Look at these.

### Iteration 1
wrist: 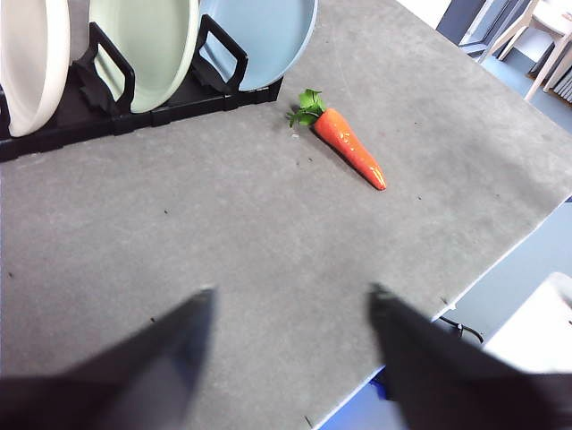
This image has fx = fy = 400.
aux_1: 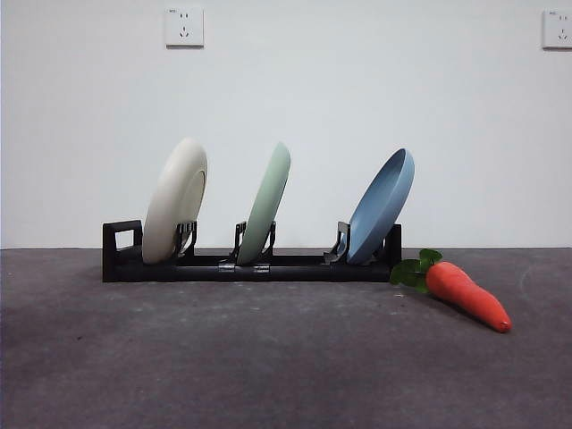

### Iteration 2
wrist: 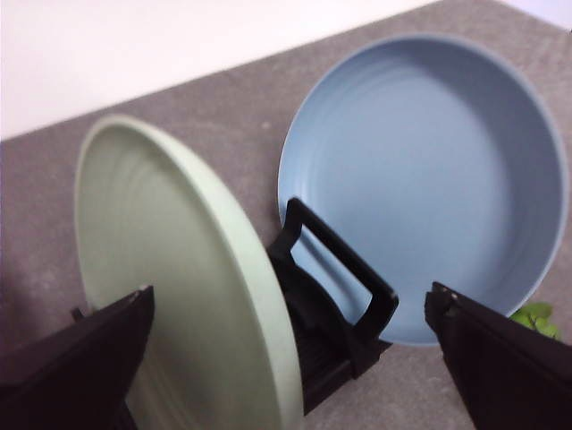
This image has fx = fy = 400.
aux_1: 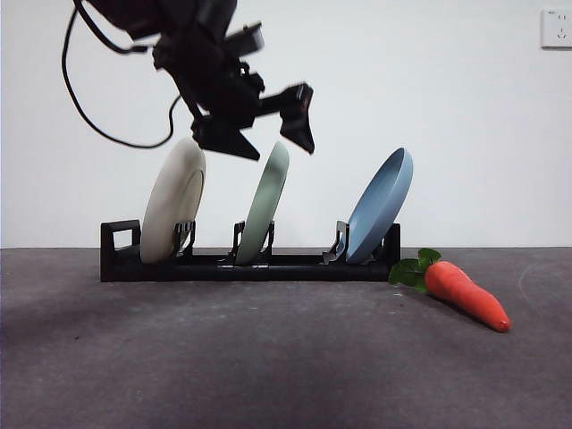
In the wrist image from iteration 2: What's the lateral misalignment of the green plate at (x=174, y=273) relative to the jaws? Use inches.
Left 2.2 inches
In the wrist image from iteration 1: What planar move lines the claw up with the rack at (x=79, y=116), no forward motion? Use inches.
Left 9.6 inches; up 0.6 inches
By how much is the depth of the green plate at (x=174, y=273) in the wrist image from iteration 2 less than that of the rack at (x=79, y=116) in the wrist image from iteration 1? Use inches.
10.8 inches
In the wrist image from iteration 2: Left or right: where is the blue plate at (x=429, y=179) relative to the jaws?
Right
